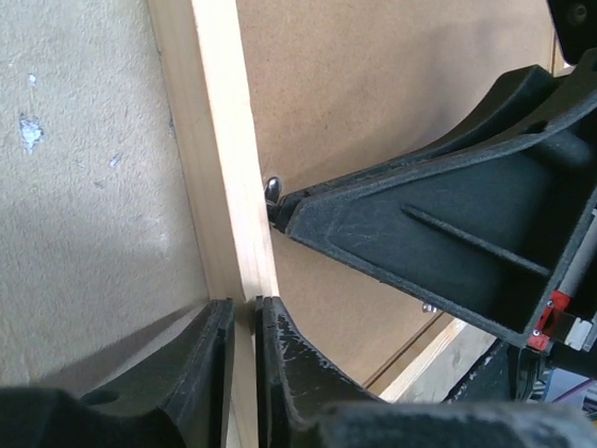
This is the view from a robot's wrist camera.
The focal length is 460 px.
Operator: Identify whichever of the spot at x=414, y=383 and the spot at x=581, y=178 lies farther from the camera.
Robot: spot at x=414, y=383
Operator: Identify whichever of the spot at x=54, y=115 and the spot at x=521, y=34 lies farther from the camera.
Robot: spot at x=521, y=34
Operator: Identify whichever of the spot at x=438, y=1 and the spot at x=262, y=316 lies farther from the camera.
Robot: spot at x=438, y=1
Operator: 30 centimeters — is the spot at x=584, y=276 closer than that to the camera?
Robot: yes
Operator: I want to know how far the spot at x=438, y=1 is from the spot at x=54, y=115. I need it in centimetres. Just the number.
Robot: 19.8
